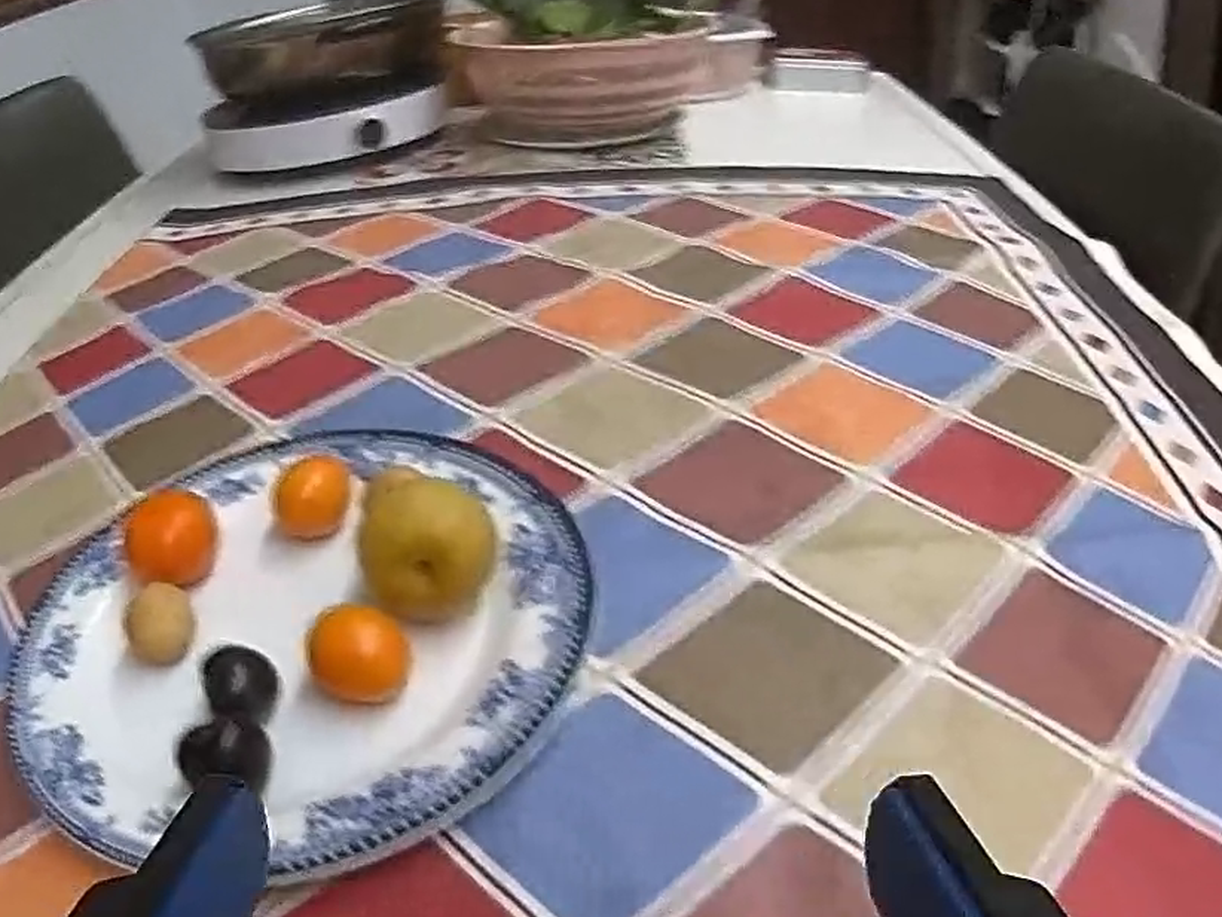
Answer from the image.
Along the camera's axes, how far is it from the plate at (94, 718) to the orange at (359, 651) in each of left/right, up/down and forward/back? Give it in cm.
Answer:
9.8 to the right; 2.7 up; 0.5 back
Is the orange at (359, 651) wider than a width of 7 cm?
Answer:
No.
